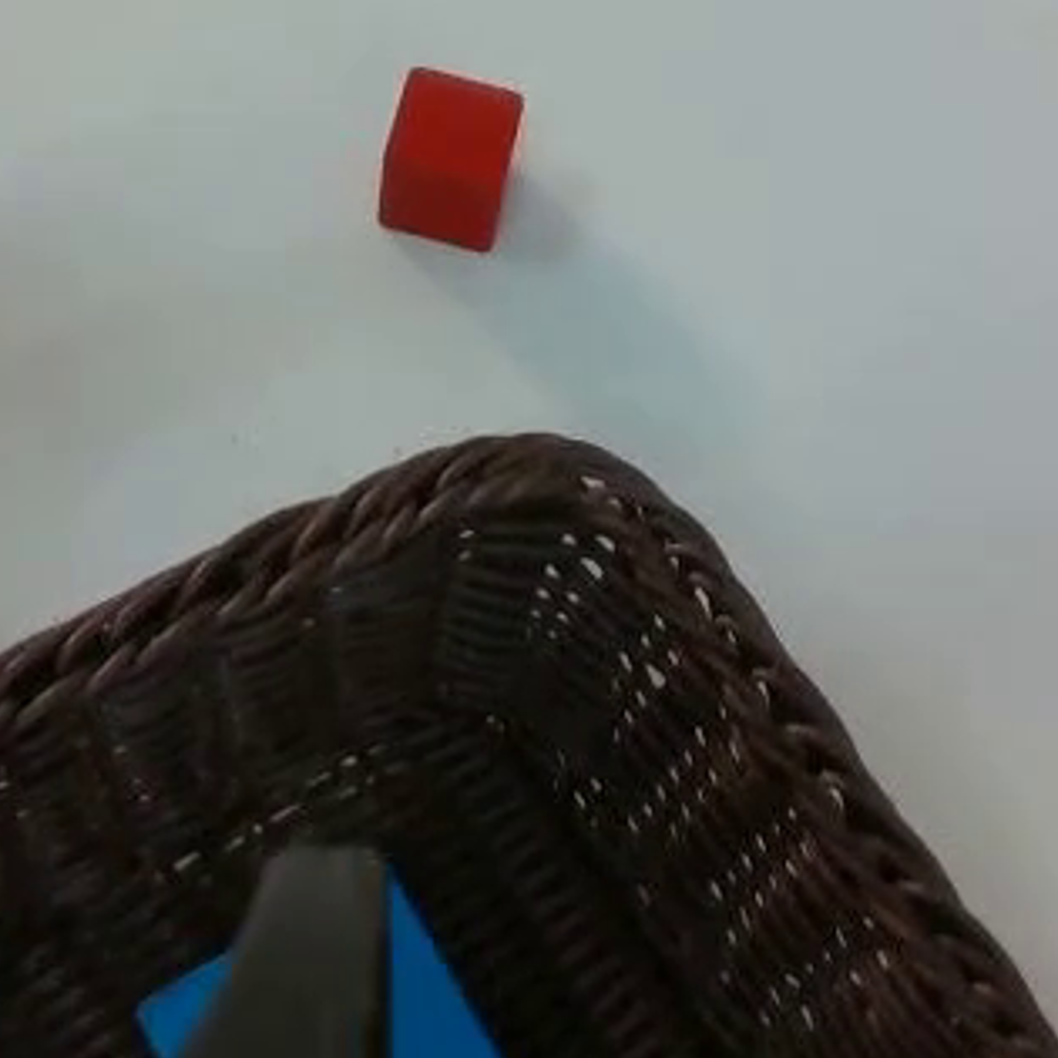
* **estimated width of the red block at (448, 159):** 0.029 metres
* **farther from camera (the blue block at (421, 1046) vs the red block at (448, 159)):** The red block
